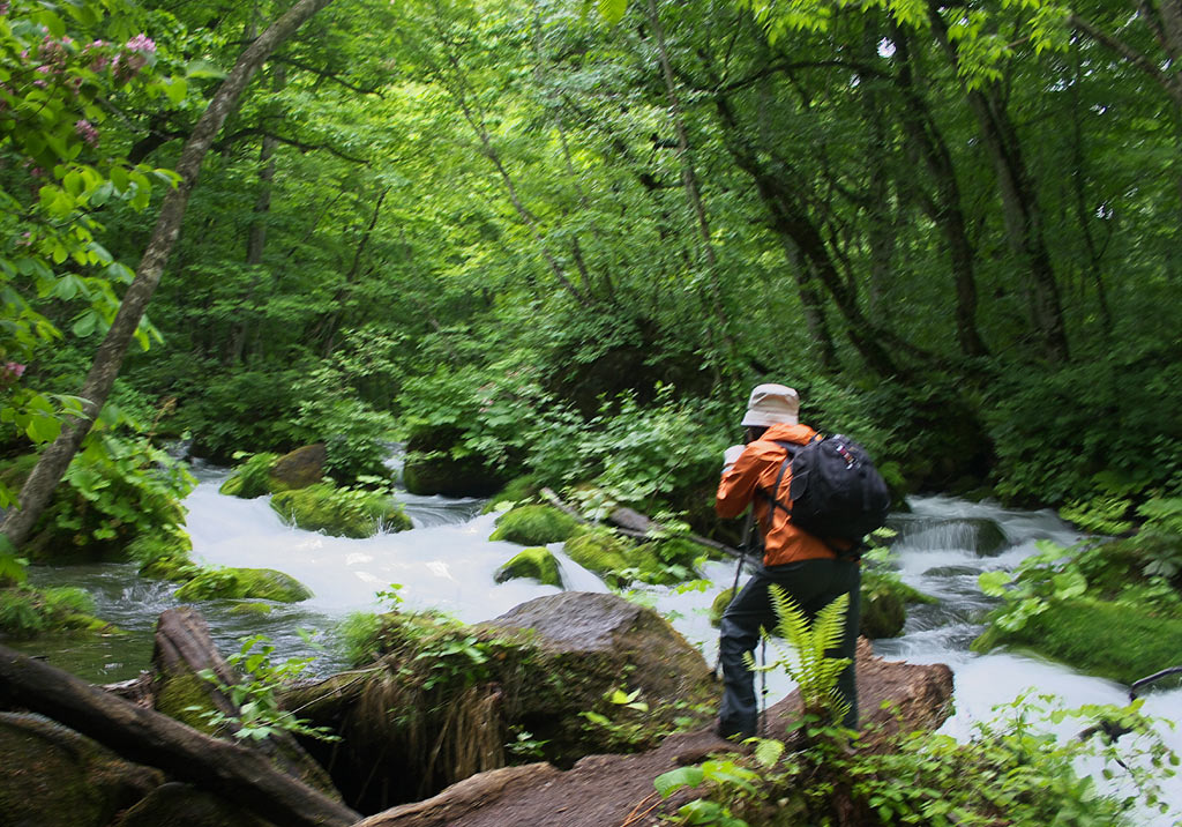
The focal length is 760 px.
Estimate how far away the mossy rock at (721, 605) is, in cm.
730.9
